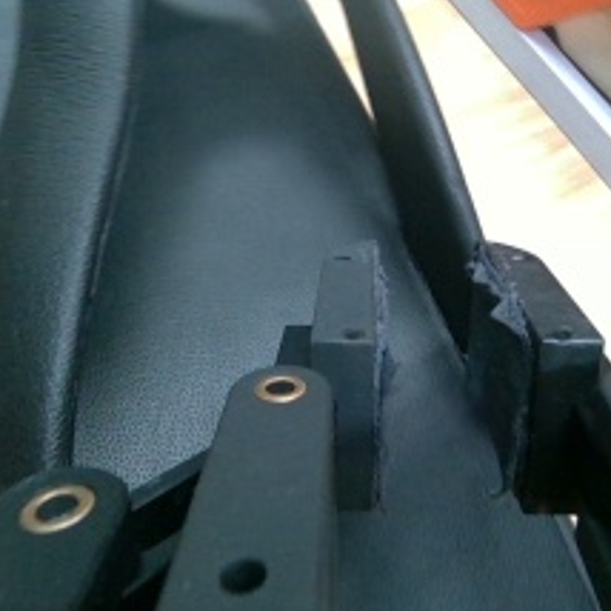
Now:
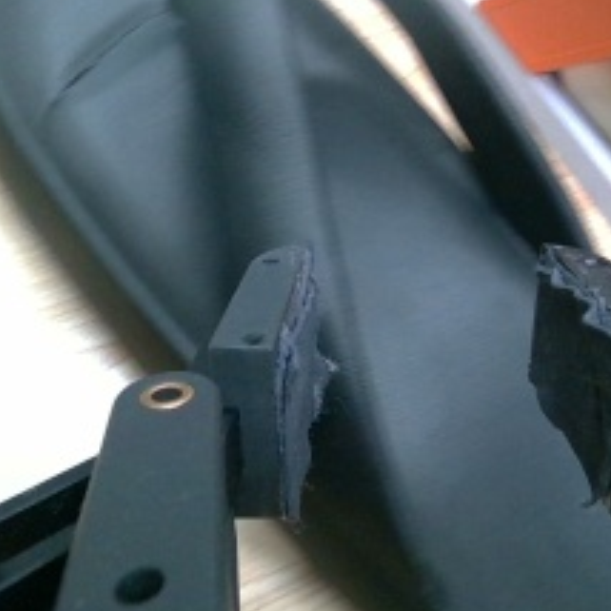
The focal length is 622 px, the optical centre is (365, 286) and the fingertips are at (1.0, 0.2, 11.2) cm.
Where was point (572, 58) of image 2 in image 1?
[569, 7]
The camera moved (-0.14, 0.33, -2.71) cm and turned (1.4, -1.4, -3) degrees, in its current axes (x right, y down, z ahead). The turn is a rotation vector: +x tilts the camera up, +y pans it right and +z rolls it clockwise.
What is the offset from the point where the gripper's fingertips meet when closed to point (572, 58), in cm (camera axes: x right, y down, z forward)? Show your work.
Same point in image 1: (569, 7)
Lens distortion: small
With the camera's turn undone = (569, 7) rotated by (-1.4, 1.4, 3) degrees = (598, 34)
Parallax in x = 598 - 572 = 26 px
Pixels from centre = 598 - 365 = 233 px
Depth = (focal length · move right - pixels from centre · move ahead) / parallax = (622 · (-0.14) - 233 · (-2.71)) / 26 = (-87.08 - (-631.43)) / 26 = 544.35 / 26 = 20.9 cm
Right of the camera = (x - centre x) · depth / focal length = (572 - 365) · 20.9 / 622 = 7.0 cm
Down from the camera = (y - centre y) · depth / focal length = (58 - 286) · 20.9 / 622 = -7.7 cm
Offset = (right, down, depth) - fingertips = (7.0, -7.7, 20.9) - (1.0, 0.2, 11.2) = (6.0, -7.9, 9.7) cm
Would the fingertips close on that exact spot? no
